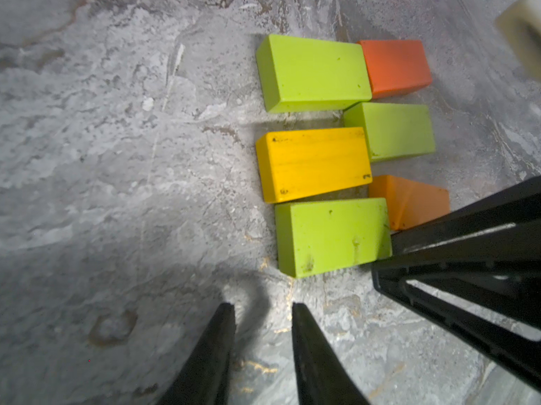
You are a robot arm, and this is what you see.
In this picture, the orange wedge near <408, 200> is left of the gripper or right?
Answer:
right
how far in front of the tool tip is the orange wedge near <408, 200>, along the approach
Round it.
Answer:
about 4 centimeters
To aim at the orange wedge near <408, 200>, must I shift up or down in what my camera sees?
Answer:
up
